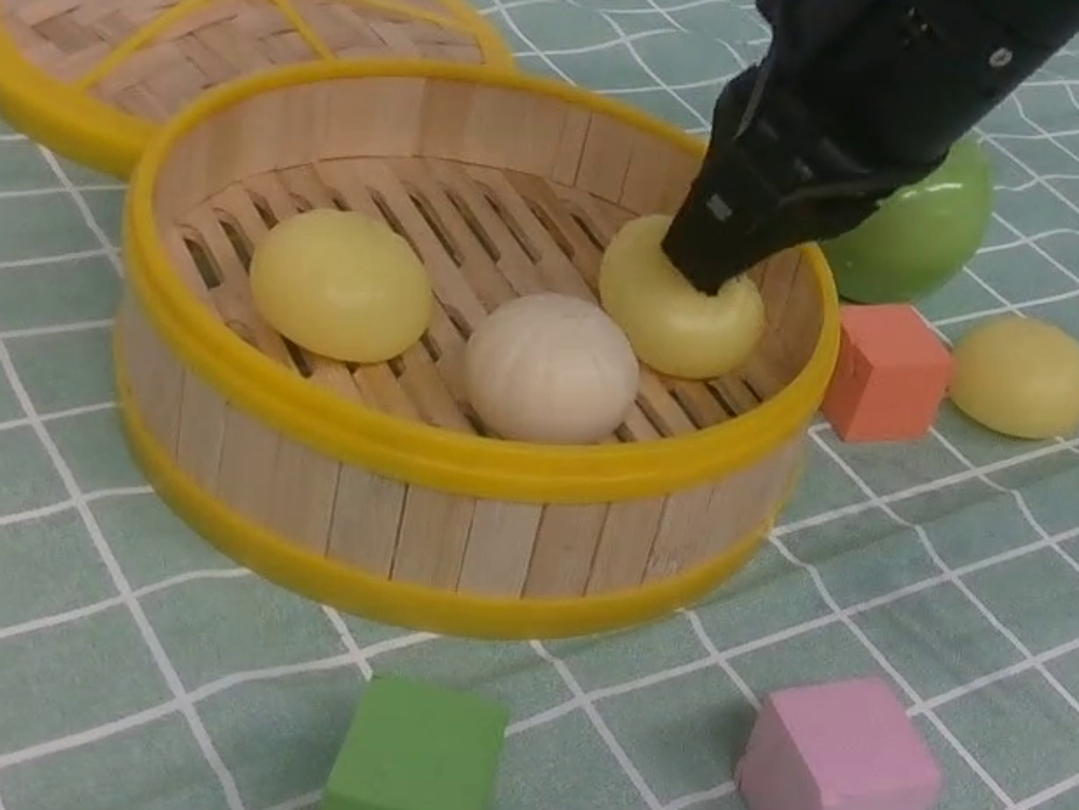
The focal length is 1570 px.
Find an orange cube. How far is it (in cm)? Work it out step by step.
Position in the image: (896, 362)
Edge pixels: (877, 441), (904, 305)
Size in pixels = √((904 - 877)² + (441 - 305)²) = 139 px
Physical size ≈ 4.9 cm
Distance = focal length · physical size / size in pixels = 1570 · 4.9 / 139 = 55.3 cm
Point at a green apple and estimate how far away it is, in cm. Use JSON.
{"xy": [903, 253], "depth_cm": 60.8}
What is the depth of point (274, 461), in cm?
41.0
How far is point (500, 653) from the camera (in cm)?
43.1
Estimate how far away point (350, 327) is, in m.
0.454
